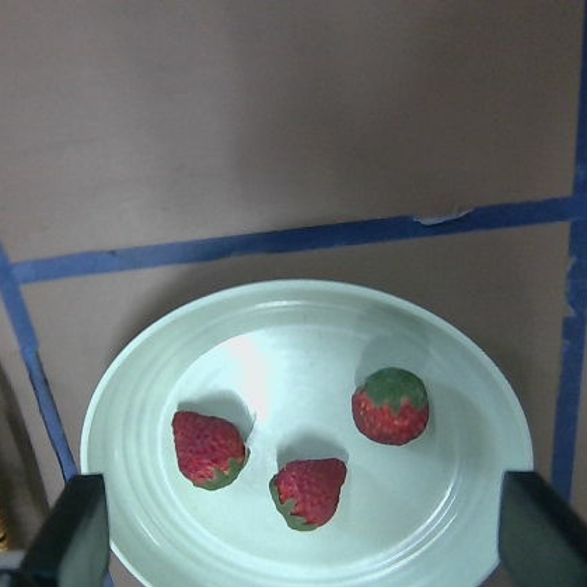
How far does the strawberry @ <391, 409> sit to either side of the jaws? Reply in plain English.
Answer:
Looks like 1.6 inches right.
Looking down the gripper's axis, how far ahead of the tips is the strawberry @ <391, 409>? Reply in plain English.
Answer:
The strawberry @ <391, 409> is 4.0 inches ahead.
